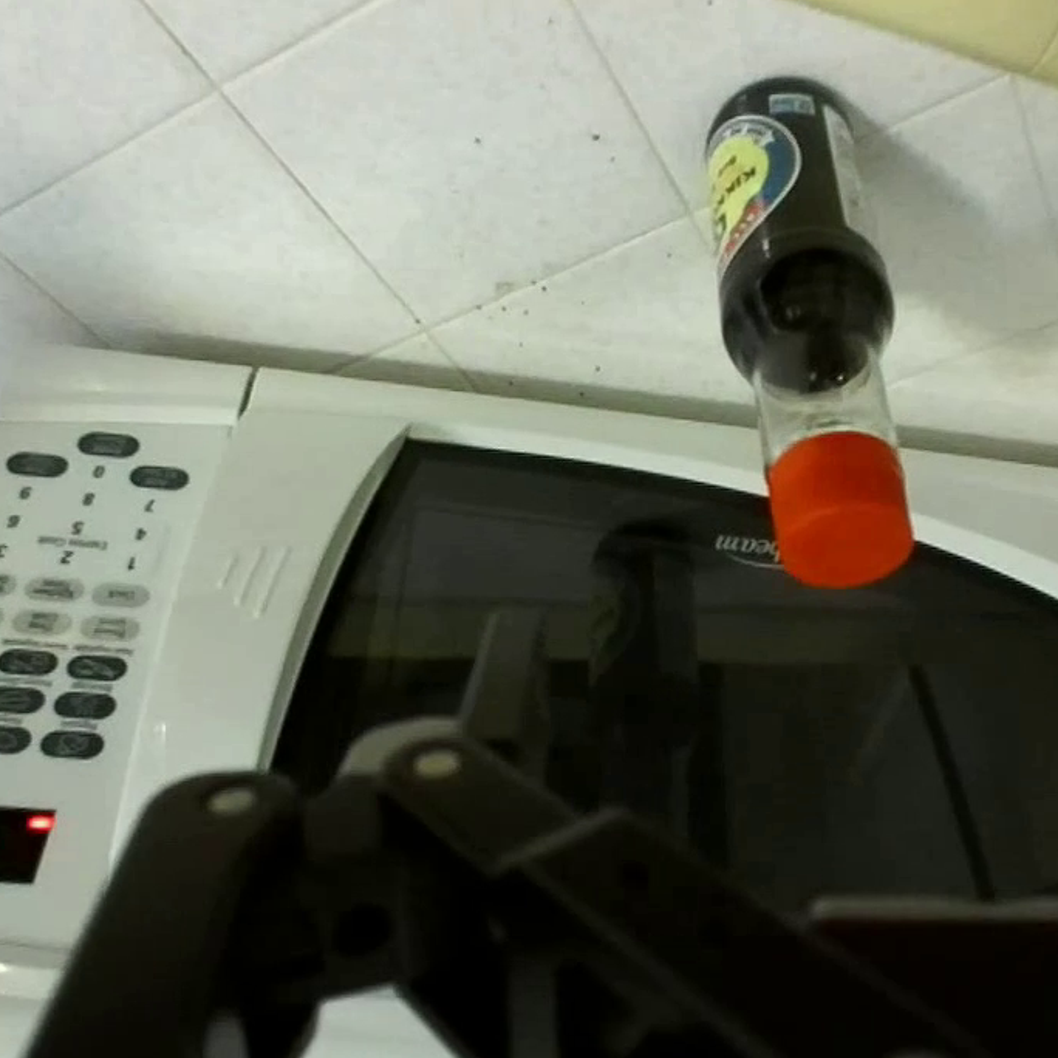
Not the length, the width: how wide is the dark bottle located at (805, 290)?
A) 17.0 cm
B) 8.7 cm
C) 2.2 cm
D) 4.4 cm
D)

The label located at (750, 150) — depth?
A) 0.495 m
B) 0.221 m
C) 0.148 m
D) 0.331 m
D)

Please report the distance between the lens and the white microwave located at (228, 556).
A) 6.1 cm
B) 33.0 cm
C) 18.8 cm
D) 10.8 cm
B)

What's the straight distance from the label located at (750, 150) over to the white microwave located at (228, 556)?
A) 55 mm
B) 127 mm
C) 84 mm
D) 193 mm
D)

